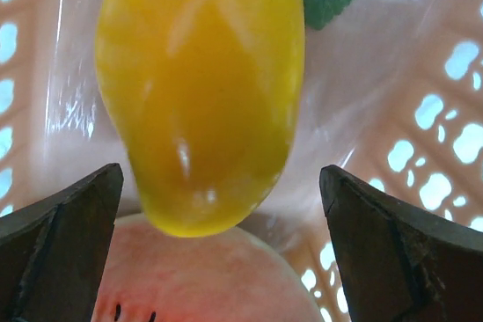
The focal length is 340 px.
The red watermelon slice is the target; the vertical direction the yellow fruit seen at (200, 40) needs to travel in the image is down.
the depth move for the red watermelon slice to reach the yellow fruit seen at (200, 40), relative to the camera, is closer
